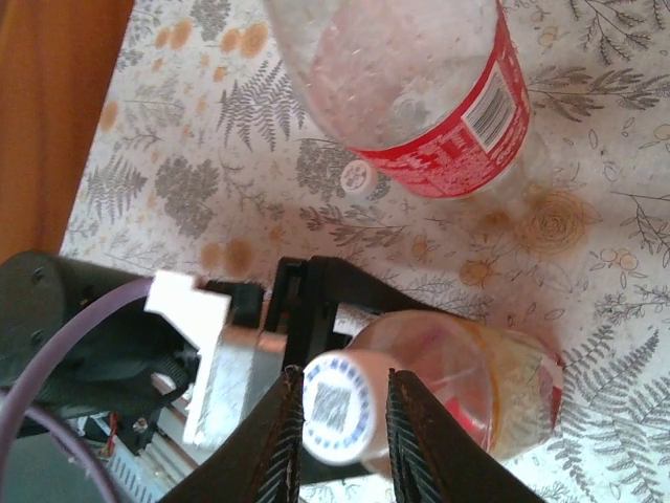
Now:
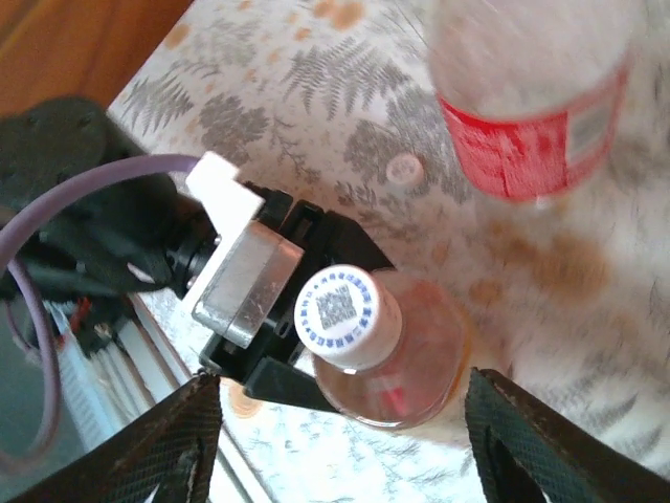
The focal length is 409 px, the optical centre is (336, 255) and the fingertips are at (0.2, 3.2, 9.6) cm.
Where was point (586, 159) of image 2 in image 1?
[505, 136]
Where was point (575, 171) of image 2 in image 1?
[500, 150]
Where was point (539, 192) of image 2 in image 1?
[475, 182]
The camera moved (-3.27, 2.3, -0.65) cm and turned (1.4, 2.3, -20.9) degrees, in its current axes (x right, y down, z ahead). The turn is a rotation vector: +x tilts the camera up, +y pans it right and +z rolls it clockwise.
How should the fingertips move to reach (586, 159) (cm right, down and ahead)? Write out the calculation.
In image 1: (505, 136)
Lens distortion: small
Corrected for the turn = (505, 136) rotated by (-1.4, -2.3, 20.9) degrees = (514, 212)
Disparity in x = 514 - 586 = -72 px
Pixels from centre = 514 - 336 = 178 px
Depth = (focal length × move right - pixels from centre × move ahead) / disparity = (409 × (-3.27) - 178 × (-0.65)) / (-72) = (-1337.43 - (-115.7)) / (-72) = -1221.73 / (-72) = 17.0 cm
Right of the camera ≈ 10.6 cm
Down from the camera ≈ -4.0 cm
From the fingertips = (right, down, depth) - fingertips = (10.6, -4.0, 17.0) - (0.2, 3.2, 9.6) = (10.4, -7.2, 7.4) cm
Between the fingers? no
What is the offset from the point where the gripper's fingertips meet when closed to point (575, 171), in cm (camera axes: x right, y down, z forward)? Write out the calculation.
In image 1: (500, 150)
Lens distortion: small
Corrected for the turn = (500, 150) rotated by (-1.4, -2.3, 20.9) degrees = (505, 223)
Disparity in x = 505 - 575 = -70 px
Pixels from centre = 505 - 336 = 169 px
Depth = (focal length × move right - pixels from centre × move ahead) / disparity = (409 × (-3.27) - 169 × (-0.65)) / (-70) = (-1337.43 - (-109.85)) / (-70) = -1227.58 / (-70) = 17.5 cm
Right of the camera = (x - centre x) × depth / focal length = (575 - 336) × 17.5 / 409 = 10.2 cm
Down from the camera = (y - centre y) × depth / focal length = (171 - 255) × 17.5 / 409 = -3.6 cm
From the fingertips = (right, down, depth) - fingertips = (10.2, -3.6, 17.5) - (0.2, 3.2, 9.6) = (10.0, -6.8, 7.9) cm
Between the fingers? no
